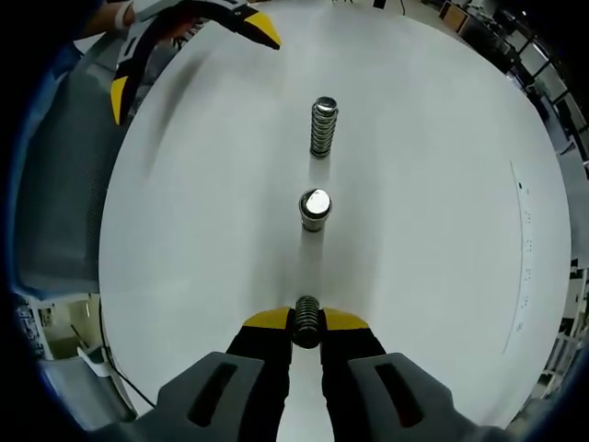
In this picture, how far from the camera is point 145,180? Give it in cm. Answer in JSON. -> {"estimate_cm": 14.9}
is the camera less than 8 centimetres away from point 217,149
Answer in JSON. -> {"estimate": false}
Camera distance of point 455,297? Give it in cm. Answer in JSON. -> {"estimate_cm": 12.8}
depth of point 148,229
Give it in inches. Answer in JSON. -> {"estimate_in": 5.6}
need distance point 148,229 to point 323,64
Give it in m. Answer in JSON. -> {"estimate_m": 0.253}
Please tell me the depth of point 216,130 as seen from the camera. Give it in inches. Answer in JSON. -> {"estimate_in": 6.1}
